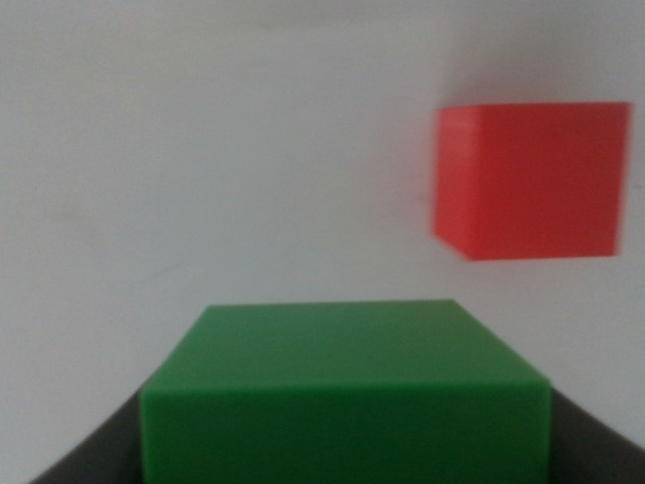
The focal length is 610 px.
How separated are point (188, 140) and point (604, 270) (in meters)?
0.168

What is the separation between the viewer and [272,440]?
0.298ft

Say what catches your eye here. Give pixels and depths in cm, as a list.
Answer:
- green cube [346, 395]: 9.3 cm
- red cube [534, 180]: 18.1 cm

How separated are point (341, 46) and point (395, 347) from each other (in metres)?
0.136

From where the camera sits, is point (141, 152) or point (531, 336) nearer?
point (141, 152)

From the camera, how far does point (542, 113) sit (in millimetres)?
177

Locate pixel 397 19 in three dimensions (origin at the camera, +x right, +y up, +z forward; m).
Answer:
(0.027, 0.080, 0.218)

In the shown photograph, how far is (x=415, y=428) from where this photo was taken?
9.2cm

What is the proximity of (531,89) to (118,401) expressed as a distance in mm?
196

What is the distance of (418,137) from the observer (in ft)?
0.742

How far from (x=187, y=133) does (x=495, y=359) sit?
0.152 metres

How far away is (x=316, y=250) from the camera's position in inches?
9.11

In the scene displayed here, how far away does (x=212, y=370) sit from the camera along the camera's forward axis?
103 millimetres

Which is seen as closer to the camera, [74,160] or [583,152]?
[583,152]

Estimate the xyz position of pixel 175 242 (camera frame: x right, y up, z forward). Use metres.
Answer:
(-0.055, 0.000, 0.227)

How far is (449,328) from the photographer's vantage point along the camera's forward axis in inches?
5.39

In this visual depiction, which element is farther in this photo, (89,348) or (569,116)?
(89,348)

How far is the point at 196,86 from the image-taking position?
218mm
